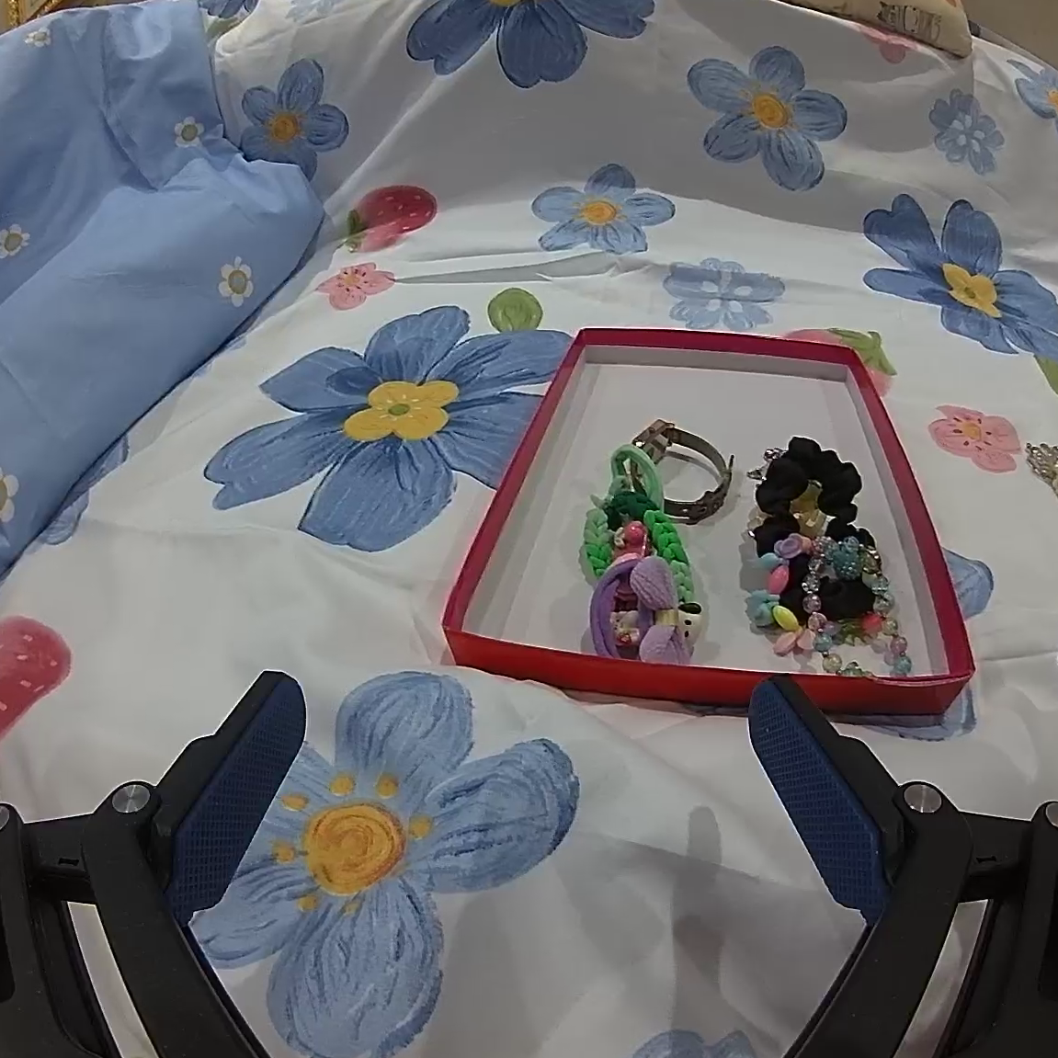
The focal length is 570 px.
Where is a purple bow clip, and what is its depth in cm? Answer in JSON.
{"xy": [663, 616], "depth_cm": 21.1}
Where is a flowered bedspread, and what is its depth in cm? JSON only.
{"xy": [499, 894], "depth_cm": 12.5}
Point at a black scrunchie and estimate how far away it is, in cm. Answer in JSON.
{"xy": [801, 462], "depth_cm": 23.9}
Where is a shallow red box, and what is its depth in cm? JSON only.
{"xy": [745, 392], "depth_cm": 36.8}
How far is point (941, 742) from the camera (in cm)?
15.3
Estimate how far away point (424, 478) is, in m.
0.331
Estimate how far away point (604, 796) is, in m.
0.143
